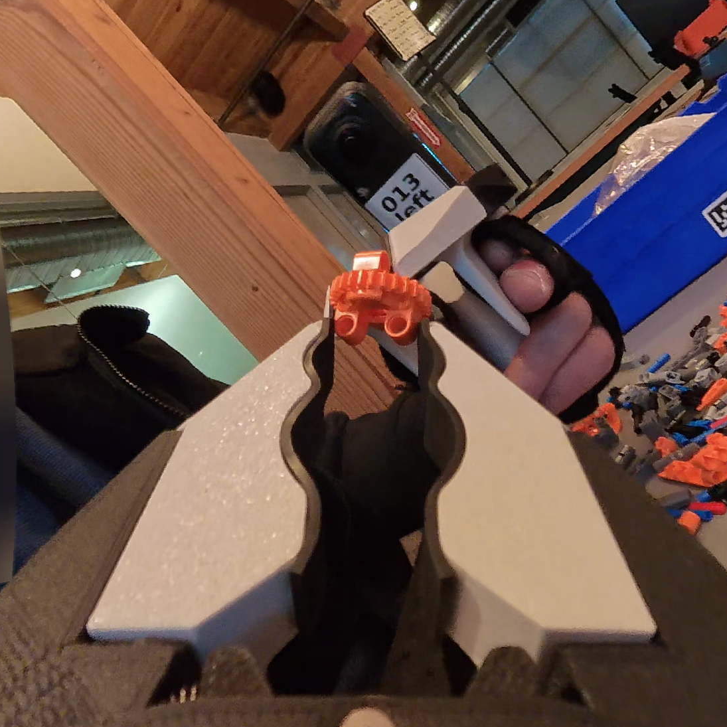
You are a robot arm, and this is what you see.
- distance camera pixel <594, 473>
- 8.4 cm
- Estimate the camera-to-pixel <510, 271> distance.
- 21.3 cm
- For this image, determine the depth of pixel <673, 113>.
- 144.6 cm
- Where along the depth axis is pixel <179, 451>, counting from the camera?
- 8.9 cm
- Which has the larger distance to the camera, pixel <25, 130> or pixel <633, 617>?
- pixel <25, 130>
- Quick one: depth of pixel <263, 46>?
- 495.2 cm
